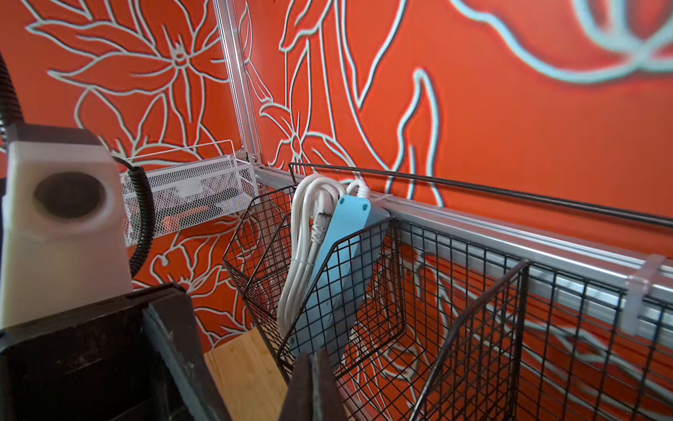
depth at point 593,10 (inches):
6.1
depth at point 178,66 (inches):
21.7
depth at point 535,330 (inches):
9.0
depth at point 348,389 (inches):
21.7
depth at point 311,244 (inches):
12.0
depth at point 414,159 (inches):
11.0
